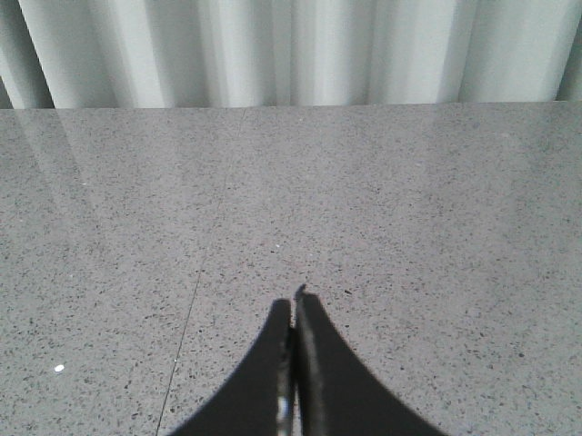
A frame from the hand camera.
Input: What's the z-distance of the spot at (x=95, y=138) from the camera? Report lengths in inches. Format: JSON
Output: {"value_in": 22.7}
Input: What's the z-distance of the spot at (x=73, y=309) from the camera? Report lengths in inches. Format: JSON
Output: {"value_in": 13.8}
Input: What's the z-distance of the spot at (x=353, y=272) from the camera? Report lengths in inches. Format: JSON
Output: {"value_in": 14.7}
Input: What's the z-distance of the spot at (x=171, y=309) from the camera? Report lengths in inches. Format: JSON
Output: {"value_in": 13.7}
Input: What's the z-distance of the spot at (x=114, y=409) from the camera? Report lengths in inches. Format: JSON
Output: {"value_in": 11.2}
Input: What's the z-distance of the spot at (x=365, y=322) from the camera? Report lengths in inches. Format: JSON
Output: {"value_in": 13.2}
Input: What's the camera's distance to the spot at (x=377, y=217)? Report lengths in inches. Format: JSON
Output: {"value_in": 17.1}
